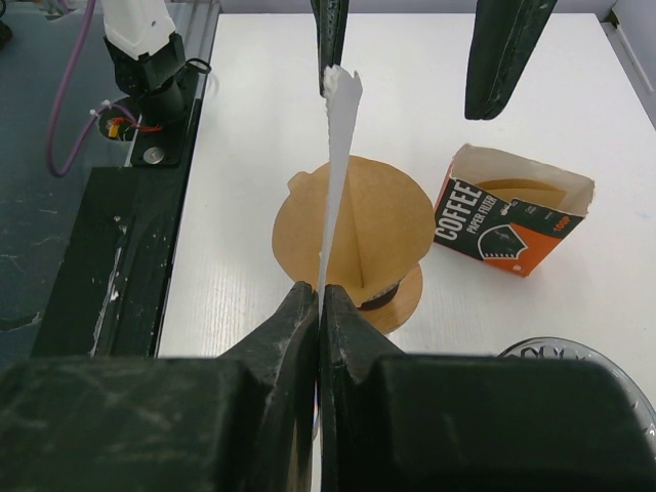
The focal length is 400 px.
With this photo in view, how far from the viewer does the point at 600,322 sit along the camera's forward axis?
0.468 meters

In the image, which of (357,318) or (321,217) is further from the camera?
(321,217)

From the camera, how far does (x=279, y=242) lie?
0.886 ft

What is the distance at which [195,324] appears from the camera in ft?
1.527

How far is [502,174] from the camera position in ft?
1.439

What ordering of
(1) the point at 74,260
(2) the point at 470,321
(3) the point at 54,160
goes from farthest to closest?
(3) the point at 54,160, (1) the point at 74,260, (2) the point at 470,321

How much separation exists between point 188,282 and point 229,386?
486 millimetres

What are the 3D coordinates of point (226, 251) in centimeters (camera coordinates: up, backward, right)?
(-1.1, -50.9, -12.6)

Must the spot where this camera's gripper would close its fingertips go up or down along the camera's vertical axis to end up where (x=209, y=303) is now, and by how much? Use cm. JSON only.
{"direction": "down", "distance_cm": 5.4}

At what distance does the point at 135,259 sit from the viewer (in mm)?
502

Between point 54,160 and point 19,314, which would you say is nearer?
point 19,314

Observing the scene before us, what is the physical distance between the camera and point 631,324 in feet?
1.533

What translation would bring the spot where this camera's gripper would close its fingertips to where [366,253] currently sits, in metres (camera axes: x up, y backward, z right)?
(0.010, -0.174, 0.035)

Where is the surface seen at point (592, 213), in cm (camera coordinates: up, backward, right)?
(3.9, -53.9, 36.2)

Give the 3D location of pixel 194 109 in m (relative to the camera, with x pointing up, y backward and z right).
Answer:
(0.207, -0.622, -0.204)

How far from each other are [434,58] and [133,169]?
0.516 m

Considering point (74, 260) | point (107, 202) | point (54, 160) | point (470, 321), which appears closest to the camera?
point (470, 321)

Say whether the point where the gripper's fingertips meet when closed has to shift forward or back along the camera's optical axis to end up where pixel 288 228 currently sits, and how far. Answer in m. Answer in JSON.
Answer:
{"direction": "forward", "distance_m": 0.128}

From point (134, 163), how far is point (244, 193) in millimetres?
167

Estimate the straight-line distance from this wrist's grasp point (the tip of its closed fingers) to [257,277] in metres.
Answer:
0.354

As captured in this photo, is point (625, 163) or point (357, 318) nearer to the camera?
point (357, 318)

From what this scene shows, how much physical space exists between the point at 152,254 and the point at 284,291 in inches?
6.93

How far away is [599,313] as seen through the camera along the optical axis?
1.555ft

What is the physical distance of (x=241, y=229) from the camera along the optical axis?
1.722 feet

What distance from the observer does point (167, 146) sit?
581mm

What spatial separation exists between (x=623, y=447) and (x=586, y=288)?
1.803 feet
